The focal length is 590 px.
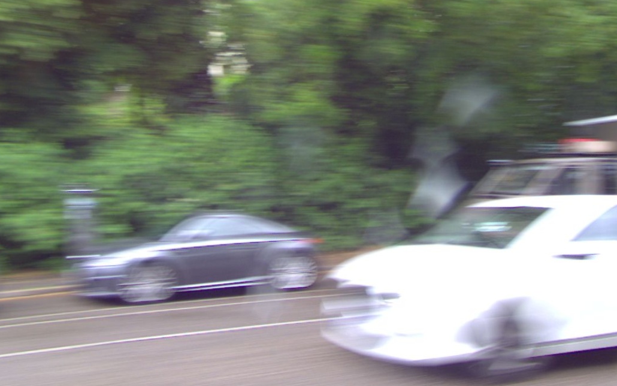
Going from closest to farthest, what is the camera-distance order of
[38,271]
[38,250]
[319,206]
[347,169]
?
[38,271]
[38,250]
[319,206]
[347,169]

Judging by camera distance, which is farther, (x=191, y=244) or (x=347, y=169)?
(x=347, y=169)

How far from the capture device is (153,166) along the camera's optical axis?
12575 mm

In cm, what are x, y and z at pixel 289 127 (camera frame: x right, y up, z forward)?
(-54, 162, 1537)

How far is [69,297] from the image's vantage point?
8.46 metres

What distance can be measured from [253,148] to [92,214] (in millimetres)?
3961

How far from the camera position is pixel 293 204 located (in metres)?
14.9

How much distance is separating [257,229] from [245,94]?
736cm

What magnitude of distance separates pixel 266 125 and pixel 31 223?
7.25 m

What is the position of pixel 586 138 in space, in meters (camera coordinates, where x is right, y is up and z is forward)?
(5.47, 1.02, 12.29)

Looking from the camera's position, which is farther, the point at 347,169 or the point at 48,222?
the point at 347,169

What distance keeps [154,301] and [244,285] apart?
1.72 m

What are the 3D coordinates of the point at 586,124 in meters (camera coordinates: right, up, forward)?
(5.93, 1.39, 13.30)

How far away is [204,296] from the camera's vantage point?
8.85m

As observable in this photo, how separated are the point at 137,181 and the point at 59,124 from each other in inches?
112

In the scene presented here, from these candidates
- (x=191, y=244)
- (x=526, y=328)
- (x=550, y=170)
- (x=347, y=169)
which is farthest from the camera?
(x=347, y=169)

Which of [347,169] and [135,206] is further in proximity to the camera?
[347,169]

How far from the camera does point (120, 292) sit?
889 cm

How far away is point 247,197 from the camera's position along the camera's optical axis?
536 inches

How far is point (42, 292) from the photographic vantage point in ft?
29.6

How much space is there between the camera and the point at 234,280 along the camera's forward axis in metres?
10.1

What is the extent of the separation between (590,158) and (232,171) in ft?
23.9

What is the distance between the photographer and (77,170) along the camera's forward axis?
12.1 m
